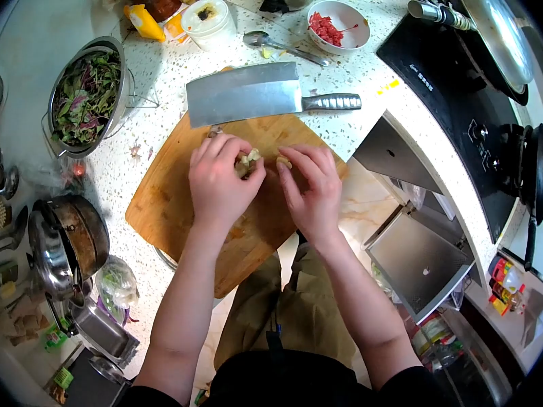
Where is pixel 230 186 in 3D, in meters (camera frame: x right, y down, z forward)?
(-0.054, -0.022, 0.270)

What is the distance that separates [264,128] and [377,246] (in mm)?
1121

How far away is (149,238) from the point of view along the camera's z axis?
0.399 m

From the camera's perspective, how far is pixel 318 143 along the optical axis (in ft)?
1.103

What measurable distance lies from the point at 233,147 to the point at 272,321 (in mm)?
452

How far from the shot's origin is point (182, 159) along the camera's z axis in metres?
0.352

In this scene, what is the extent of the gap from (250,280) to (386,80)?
28.17 inches

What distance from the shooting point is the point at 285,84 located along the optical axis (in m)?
0.312

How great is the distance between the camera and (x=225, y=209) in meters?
0.276

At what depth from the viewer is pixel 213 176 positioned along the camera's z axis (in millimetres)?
255

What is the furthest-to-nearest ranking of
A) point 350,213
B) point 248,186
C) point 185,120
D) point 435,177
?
point 350,213
point 435,177
point 185,120
point 248,186

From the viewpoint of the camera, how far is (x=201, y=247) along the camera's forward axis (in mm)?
268

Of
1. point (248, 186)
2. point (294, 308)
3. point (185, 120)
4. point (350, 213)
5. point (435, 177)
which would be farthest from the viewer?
point (350, 213)

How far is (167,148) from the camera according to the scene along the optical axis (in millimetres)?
349

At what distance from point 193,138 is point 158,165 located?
9.3cm

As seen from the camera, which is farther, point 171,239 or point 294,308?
point 294,308

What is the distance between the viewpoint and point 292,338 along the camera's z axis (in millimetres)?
448

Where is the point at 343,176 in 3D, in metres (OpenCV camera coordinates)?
(0.129, -0.047, 0.354)

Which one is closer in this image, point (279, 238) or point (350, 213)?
point (279, 238)

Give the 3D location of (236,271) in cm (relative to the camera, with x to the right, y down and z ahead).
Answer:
(-7.1, 14.1, 41.2)

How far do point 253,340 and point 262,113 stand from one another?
0.518 m

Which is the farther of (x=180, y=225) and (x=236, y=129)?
(x=180, y=225)

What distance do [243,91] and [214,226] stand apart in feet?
0.744
